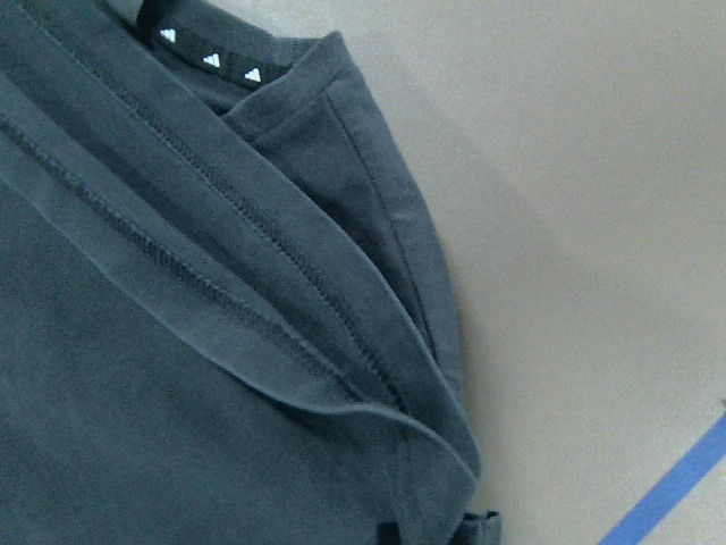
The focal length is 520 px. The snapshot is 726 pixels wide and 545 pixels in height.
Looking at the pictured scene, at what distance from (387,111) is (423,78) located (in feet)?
0.062

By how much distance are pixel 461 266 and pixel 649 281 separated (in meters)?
0.069

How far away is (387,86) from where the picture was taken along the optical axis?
204 mm

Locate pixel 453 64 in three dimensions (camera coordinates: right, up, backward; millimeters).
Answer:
(34, 80, -203)

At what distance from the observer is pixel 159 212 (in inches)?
7.79

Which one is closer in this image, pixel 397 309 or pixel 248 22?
pixel 397 309

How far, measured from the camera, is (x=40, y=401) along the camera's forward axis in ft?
0.651

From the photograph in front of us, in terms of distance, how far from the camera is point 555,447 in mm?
192

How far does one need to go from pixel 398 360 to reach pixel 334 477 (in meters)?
0.047

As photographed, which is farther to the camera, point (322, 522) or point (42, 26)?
point (42, 26)

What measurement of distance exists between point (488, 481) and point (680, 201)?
125 mm

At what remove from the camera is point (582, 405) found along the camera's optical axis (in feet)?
0.631

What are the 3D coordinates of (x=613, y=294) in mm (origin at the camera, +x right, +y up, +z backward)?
(92, -9, -194)

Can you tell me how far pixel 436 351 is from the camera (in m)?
0.191

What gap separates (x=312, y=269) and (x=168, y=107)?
3.32 inches

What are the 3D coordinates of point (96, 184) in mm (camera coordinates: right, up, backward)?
(-101, 33, -199)

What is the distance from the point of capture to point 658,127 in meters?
0.196

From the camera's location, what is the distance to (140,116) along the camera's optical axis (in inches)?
7.96

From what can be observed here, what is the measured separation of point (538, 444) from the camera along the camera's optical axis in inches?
7.58

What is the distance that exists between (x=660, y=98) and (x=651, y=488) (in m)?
0.144
